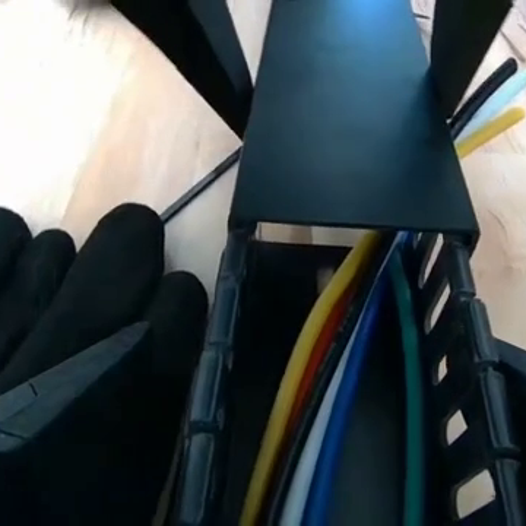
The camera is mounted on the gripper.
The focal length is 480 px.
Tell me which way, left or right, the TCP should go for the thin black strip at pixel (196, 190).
My answer: left.
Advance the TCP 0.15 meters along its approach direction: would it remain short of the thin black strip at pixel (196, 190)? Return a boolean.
false
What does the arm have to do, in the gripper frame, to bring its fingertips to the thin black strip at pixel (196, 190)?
You'd move 0.036 meters to the left, 0.023 meters up and 0.075 meters forward.
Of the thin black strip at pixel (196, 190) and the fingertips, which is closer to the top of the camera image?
The thin black strip at pixel (196, 190) is closer to the top edge than the fingertips.
